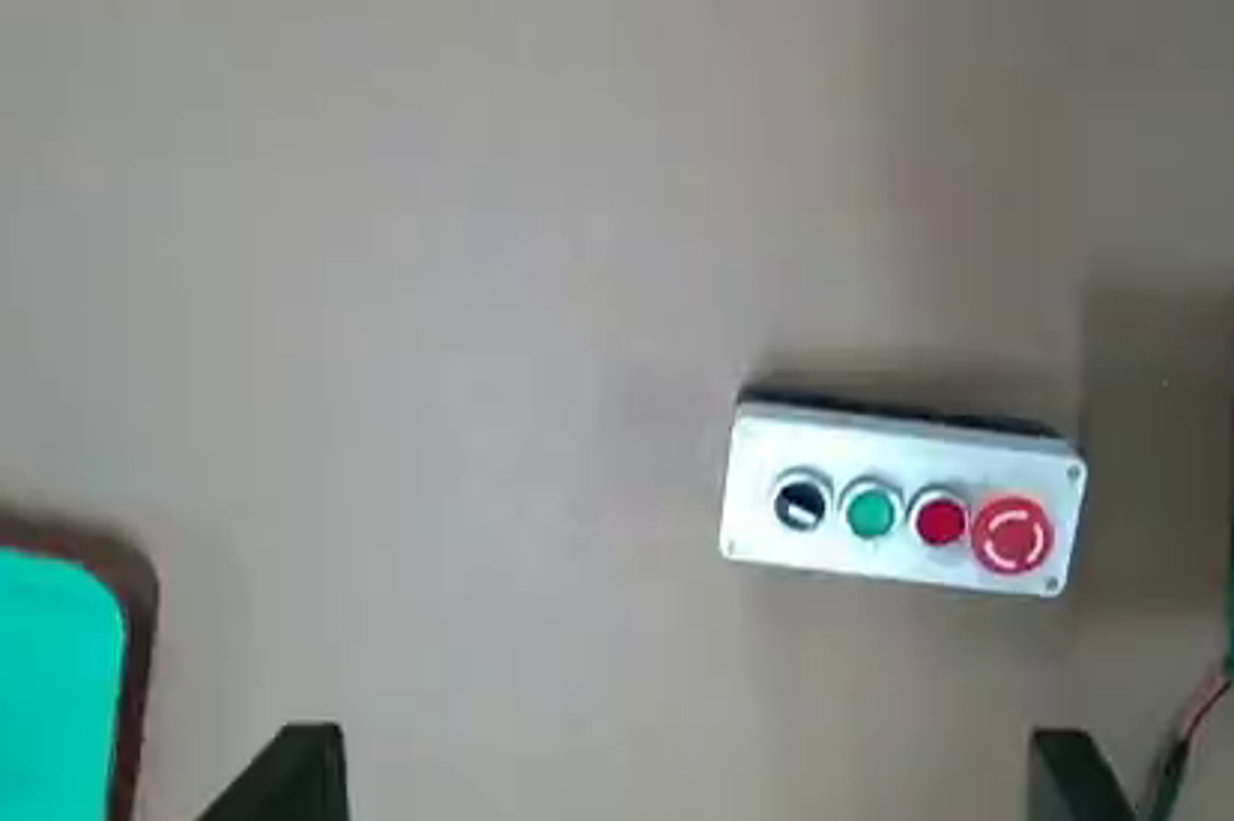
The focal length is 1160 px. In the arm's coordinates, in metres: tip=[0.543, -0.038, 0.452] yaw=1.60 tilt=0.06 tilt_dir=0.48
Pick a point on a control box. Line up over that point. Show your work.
Control box: at (862, 491)
Going straight down, the gripper lands at: (733, 310)
Offset right in the image ≈ 0.061 m
Offset up in the image ≈ -0.077 m
Image right, in the arm's axes = (cos(yaw), sin(yaw)) = (cos(1.60), sin(1.60)) = (-0.029, 1.000)
Image up, in the arm's axes = (-sin(yaw), cos(yaw)) = (-1.000, -0.029)
Move = offset right × image right + offset up × image up = 0.061 × (-0.029, 1.000) + (-0.077) × (-1.000, -0.029) = (0.075, 0.063) m
Target = tip + move = (0.543, -0.038) + (0.075, 0.063) = (0.618, 0.025) m
Length of the move = √(0.075² + 0.063²) = 0.098 m
Lined up before moving (within 0.02 m)? 0.098 ≥ 0.02, so no
